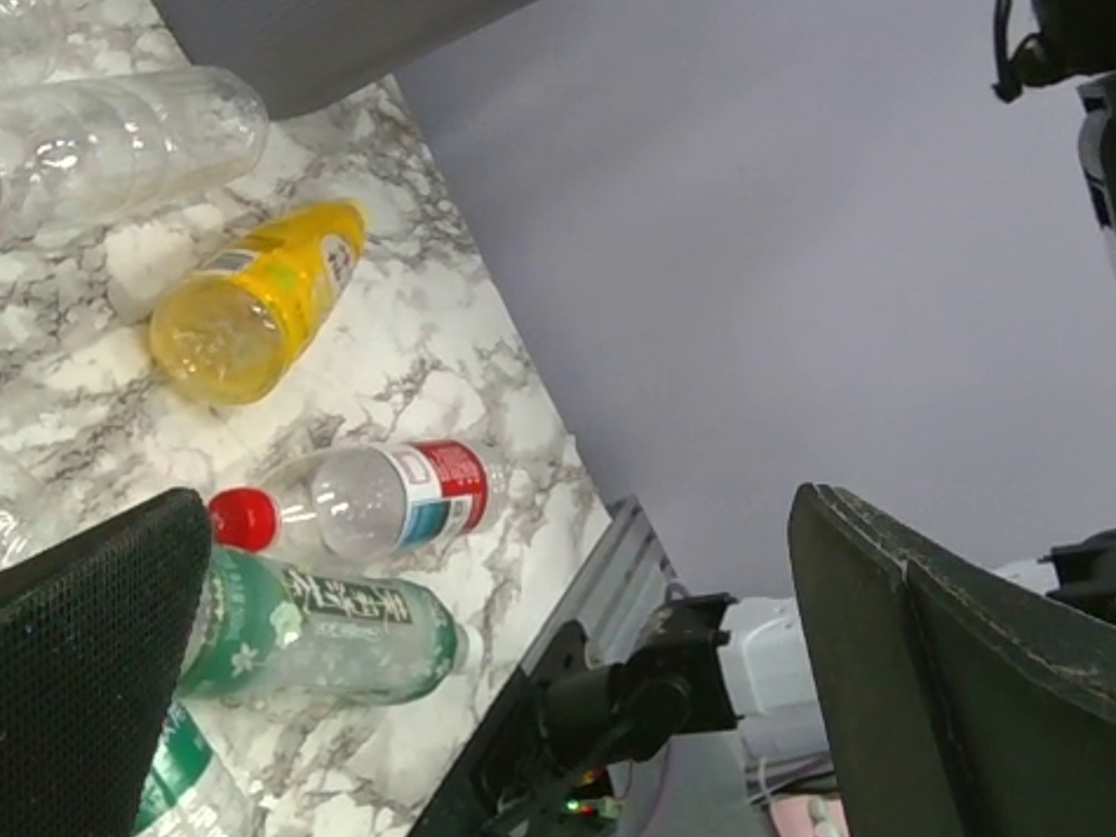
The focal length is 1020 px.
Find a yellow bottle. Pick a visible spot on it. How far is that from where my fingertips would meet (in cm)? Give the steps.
Where the fingertips would meet: pixel (495, 506), depth ≈ 14.9 cm
Yellow bottle: pixel (233, 325), depth ≈ 49.2 cm
Ahead = object depth - fingertip depth = 49.2 - 14.9 = 34.3 cm
Right of the fingertips ≈ -14.3 cm
Down from the fingertips ≈ -4.5 cm
Distance = √(ahead² + right² + down²) = √(34.3² + (-14.3)² + (-4.5)²) = 37.4 cm
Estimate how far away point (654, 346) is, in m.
0.917
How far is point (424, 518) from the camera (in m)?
0.565
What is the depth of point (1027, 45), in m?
0.510
